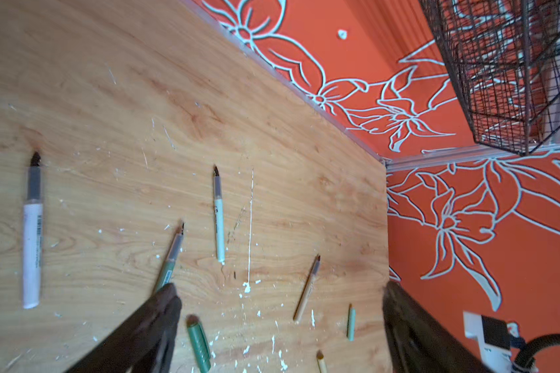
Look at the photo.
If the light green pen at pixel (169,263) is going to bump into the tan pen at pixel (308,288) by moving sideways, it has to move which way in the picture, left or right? right
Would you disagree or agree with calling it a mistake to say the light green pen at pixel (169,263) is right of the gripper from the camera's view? agree
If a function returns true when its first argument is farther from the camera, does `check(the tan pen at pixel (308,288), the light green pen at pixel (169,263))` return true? yes
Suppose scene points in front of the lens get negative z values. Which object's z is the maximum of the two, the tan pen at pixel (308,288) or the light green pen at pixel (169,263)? the light green pen
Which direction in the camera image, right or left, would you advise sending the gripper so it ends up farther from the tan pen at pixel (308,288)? left
